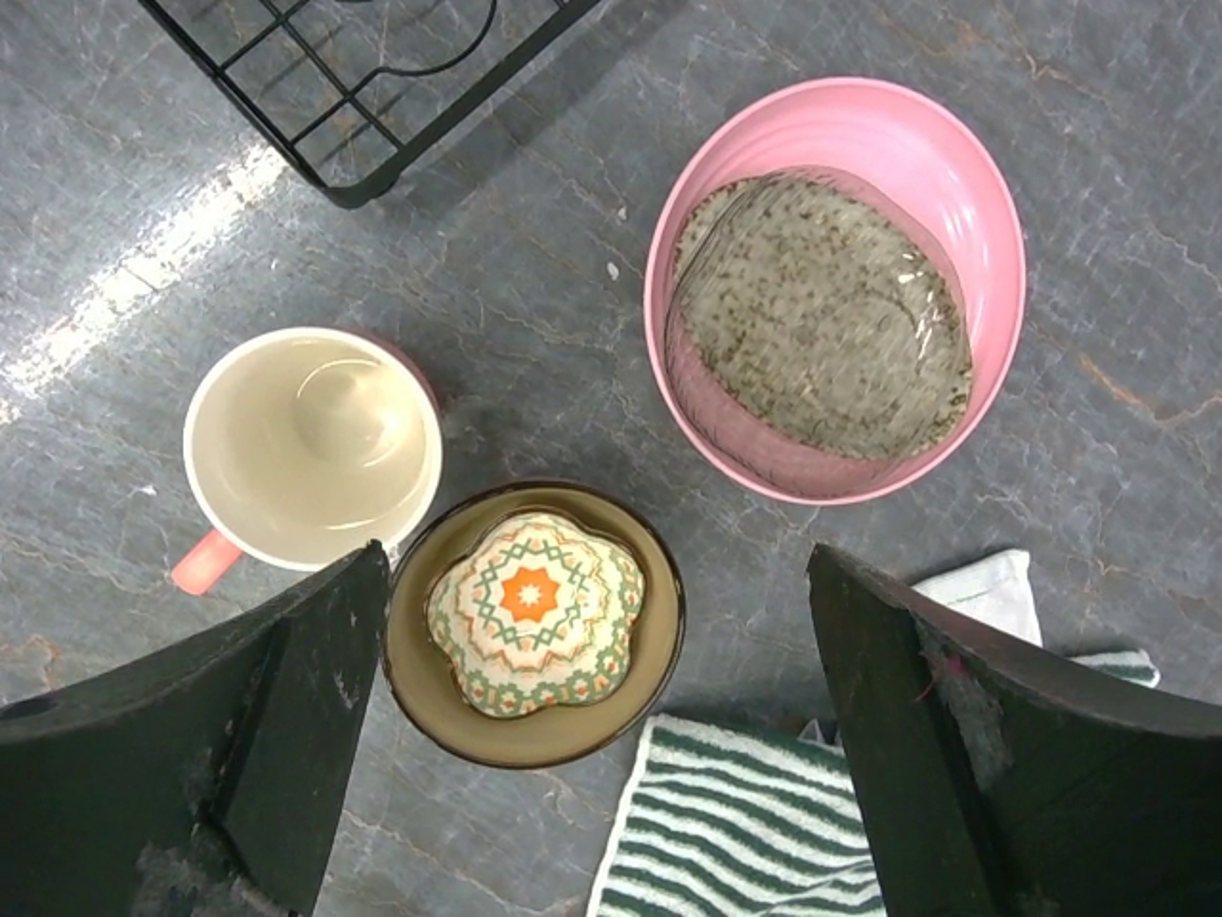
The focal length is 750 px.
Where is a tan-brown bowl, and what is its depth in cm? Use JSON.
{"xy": [631, 669], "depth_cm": 34.4}
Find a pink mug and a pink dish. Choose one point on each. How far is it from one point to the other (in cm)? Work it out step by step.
Pink mug: pixel (316, 449), depth ≈ 33.9 cm
Pink dish: pixel (841, 287), depth ≈ 37.0 cm
Difference across the image ≈ 26.1 cm
Depth difference = 37.0 - 33.9 = 3.1 cm
Distance = sqrt(difference across the image^2 + depth difference^2) = sqrt(26.1^2 + 3.1^2) = 26.3 cm
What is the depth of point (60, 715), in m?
0.069
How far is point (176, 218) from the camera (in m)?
0.315
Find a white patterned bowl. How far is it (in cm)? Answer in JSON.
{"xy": [531, 608], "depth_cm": 36.3}
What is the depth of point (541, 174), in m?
0.342
